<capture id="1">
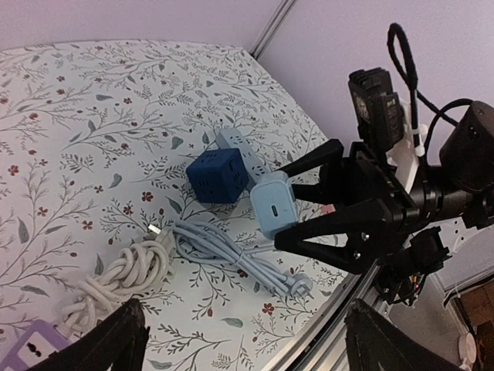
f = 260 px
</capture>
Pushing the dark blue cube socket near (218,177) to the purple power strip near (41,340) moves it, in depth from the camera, closer
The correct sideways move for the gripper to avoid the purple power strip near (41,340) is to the right.
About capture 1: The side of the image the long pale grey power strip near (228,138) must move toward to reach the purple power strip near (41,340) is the left.
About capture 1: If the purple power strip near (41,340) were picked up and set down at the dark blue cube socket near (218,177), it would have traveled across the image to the right.
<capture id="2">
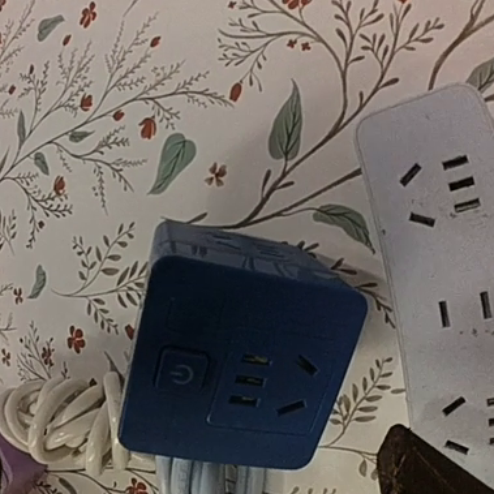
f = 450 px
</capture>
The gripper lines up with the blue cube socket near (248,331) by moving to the right.
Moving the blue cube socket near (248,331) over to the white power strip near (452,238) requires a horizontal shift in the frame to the right.
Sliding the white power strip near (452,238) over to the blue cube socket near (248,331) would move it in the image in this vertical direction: down.
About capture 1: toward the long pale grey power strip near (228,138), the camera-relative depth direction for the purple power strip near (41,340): farther
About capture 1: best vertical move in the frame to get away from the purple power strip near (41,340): up
